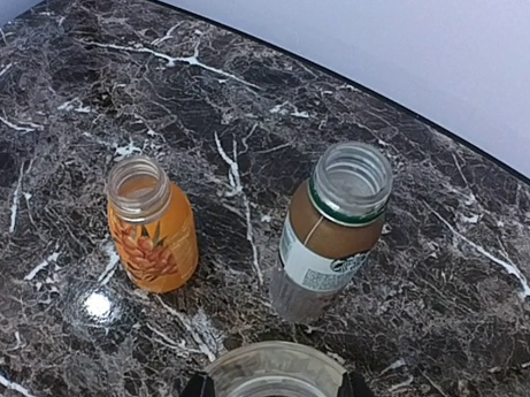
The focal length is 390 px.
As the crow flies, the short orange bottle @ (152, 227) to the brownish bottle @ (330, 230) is 11.5cm.
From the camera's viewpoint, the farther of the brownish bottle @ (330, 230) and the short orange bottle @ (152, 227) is the short orange bottle.
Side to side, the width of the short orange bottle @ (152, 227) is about 5.6cm.
